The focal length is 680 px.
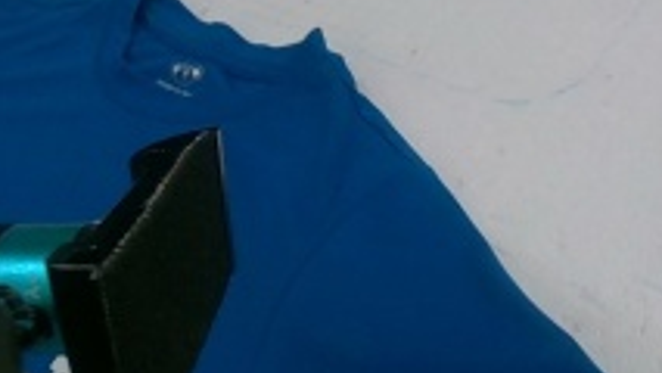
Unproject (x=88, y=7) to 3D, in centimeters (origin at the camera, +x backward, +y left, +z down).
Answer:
(-38.1, 13.2, -9.8)

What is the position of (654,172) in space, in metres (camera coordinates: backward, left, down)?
(-0.234, -0.117, -0.005)

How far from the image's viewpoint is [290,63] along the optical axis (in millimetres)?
306

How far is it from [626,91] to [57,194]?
0.234 meters

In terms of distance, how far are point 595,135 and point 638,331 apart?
0.084 m

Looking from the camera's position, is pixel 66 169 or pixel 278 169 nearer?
pixel 278 169

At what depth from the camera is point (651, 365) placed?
18.8 centimetres

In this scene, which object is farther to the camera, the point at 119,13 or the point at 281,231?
the point at 119,13

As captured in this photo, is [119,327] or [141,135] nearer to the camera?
[119,327]

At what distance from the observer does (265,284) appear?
0.747 ft

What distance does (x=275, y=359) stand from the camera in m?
0.208

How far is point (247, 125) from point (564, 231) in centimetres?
13.5

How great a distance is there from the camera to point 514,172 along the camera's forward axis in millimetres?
247

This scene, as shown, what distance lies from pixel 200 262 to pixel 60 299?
2.5 cm

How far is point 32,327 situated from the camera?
77mm

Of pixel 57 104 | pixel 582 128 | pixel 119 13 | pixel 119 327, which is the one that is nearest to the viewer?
pixel 119 327

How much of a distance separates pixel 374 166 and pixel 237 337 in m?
0.079

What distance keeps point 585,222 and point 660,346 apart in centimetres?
5.0

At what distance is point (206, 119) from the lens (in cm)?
29.6

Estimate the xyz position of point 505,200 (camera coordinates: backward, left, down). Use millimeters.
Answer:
(-239, -63, 5)

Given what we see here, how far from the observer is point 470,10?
0.322m

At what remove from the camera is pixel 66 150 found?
0.303 meters

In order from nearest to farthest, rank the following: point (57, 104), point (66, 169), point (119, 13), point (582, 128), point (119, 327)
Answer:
1. point (119, 327)
2. point (582, 128)
3. point (66, 169)
4. point (57, 104)
5. point (119, 13)
